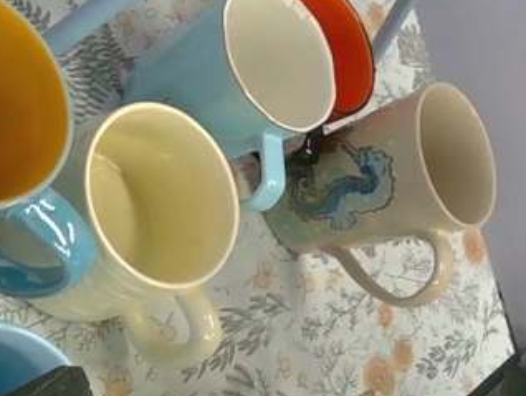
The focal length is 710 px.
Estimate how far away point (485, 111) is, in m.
0.76
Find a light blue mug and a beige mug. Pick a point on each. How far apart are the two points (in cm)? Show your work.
Light blue mug: at (210, 67), depth ≈ 35.2 cm
Beige mug: at (401, 176), depth ≈ 42.0 cm
Gap across the image ≈ 11.2 cm
Depth gap = 42.0 - 35.2 = 6.8 cm
Distance = √(gap across the image² + depth gap²) = √(11.2² + 6.8²) = 13.1 cm
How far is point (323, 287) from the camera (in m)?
0.54
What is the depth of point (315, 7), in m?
0.46
